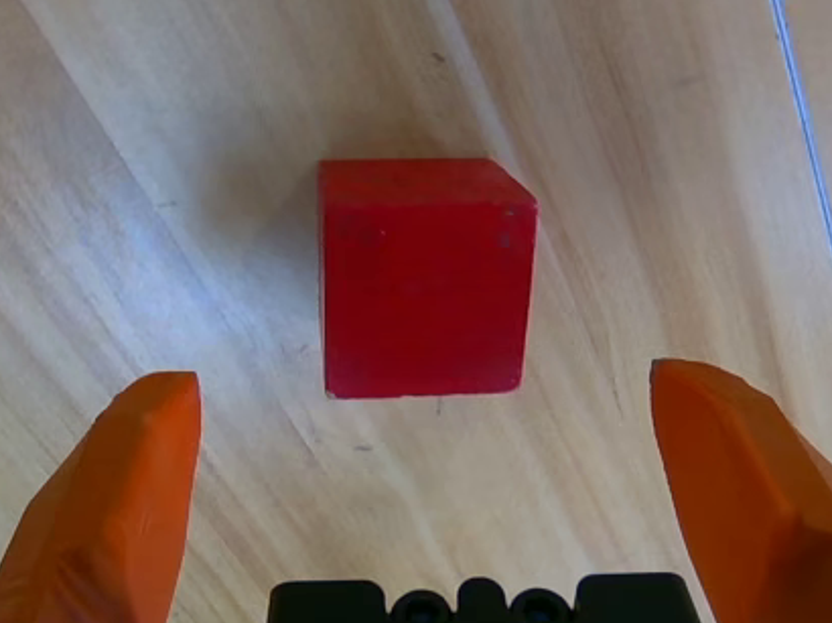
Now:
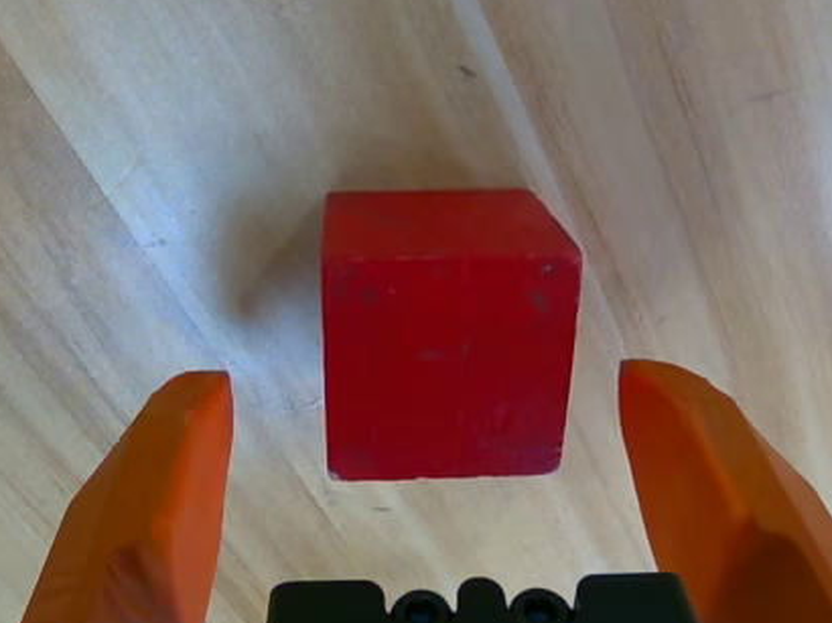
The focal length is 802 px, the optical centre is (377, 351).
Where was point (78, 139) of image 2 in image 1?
[101, 110]
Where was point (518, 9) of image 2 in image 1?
[481, 5]
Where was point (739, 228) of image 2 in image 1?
[666, 194]
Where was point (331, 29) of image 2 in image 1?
[324, 19]
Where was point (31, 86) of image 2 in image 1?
[62, 63]
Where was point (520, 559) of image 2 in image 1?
[485, 494]
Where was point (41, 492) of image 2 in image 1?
[54, 435]
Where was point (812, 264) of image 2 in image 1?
[727, 227]
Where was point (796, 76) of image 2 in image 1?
[710, 65]
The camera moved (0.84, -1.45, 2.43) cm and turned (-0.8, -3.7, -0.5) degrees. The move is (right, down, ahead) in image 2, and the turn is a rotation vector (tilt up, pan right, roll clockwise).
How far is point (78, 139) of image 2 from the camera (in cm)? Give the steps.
Match in image 1: (101, 110)
Lens distortion: small
Without the rotation = (101, 110) rotated by (0.8, 3.7, 0.5) degrees = (159, 100)
Shift in x = 159 - 78 = 81 px
Pixels from centre = 159 - 377 = -218 px
Depth = (focal length · move right - pixels from centre · move ahead) / shift = (802 · 0.84 - (-218) · 2.43) / 81 = (673.68 - (-529.74)) / 81 = 1203.42 / 81 = 14.9 cm
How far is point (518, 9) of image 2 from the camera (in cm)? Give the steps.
Match in image 1: (481, 5)
Lens distortion: small
Without the rotation = (481, 5) rotated by (0.8, 3.7, 0.5) degrees = (538, -11)
Shift in x = 538 - 518 = 20 px
Pixels from centre = 538 - 377 = 161 px
Depth = (focal length · move right - pixels from centre · move ahead) / shift = (802 · 0.84 - 161 · 2.43) / 20 = (673.68 - 391.23) / 20 = 282.45 / 20 = 14.1 cm
